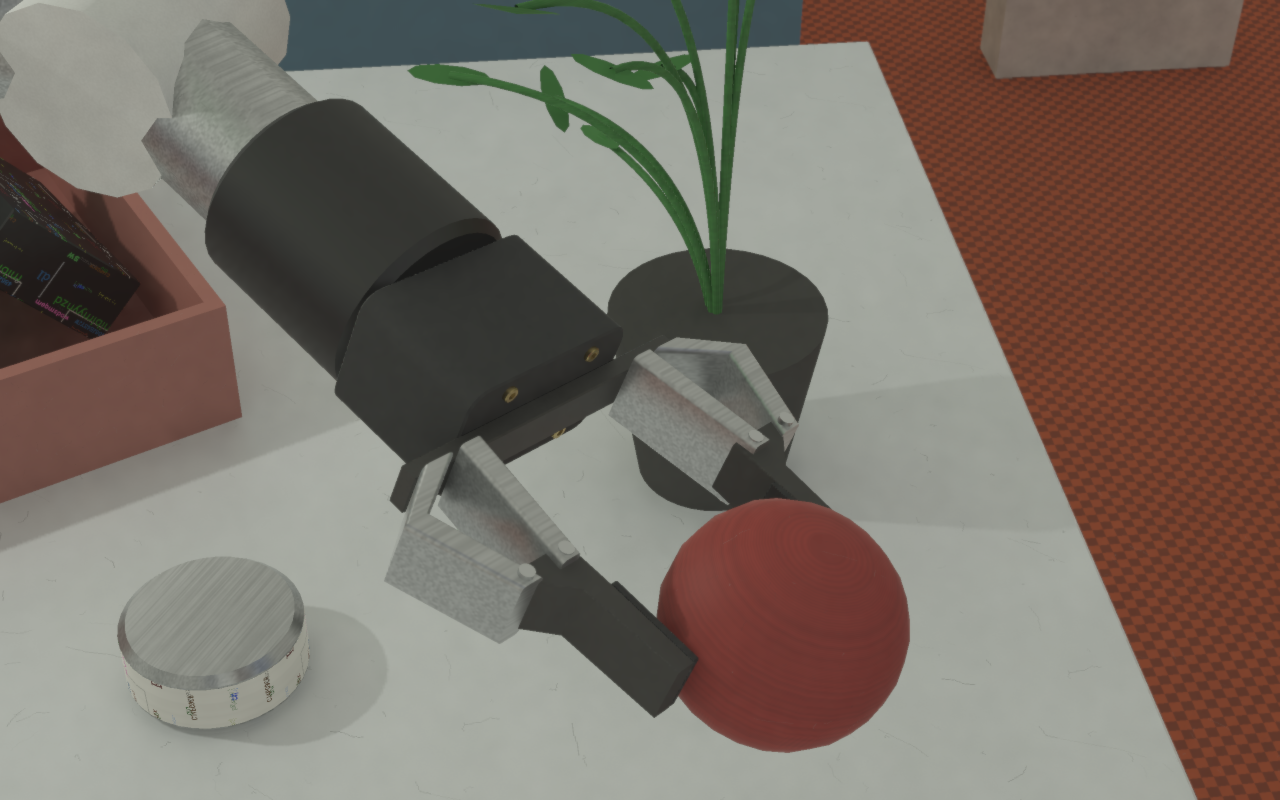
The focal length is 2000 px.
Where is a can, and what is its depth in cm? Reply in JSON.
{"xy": [214, 642], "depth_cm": 90.3}
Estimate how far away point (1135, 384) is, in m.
2.221
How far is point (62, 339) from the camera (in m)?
1.128
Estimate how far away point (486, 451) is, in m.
0.531
